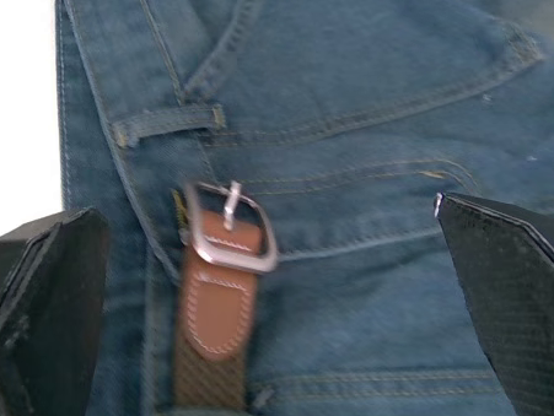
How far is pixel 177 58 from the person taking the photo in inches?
7.39

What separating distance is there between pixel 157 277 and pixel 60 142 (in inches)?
2.40

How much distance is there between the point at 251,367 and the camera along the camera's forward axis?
0.15 meters

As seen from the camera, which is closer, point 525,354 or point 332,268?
point 525,354

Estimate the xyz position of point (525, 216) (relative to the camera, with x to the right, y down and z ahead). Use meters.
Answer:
(0.040, 0.001, 0.081)

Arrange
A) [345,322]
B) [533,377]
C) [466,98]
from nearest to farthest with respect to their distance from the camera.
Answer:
[533,377] < [345,322] < [466,98]

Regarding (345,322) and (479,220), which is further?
(345,322)

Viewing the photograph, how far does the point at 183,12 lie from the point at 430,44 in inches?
4.46

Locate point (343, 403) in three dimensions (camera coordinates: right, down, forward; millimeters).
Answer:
(20, 58, 148)

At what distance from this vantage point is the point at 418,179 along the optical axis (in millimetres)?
189

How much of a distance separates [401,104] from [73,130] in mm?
134

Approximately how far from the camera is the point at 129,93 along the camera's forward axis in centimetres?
17.2

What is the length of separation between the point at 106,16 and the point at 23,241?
145 mm

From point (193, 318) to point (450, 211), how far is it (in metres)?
0.07

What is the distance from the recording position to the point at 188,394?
12.6 cm

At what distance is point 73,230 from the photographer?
0.08 m

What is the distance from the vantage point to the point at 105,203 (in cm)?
15.5

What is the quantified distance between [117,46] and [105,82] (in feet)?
0.07

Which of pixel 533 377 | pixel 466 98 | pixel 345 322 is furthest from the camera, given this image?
pixel 466 98

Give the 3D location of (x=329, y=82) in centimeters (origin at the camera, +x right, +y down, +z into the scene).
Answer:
(2.2, -5.3, 20.6)

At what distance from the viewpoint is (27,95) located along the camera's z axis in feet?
0.57

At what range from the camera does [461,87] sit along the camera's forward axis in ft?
0.72

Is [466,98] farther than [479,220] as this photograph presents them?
Yes
